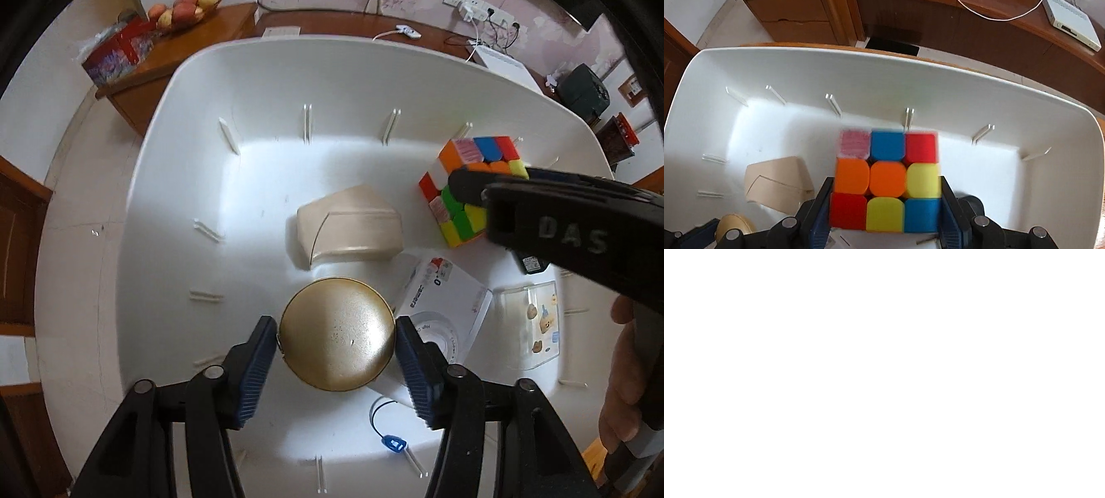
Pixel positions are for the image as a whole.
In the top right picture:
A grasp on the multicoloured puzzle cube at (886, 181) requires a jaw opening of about 2.2 in.
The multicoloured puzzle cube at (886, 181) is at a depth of 4.0 in.
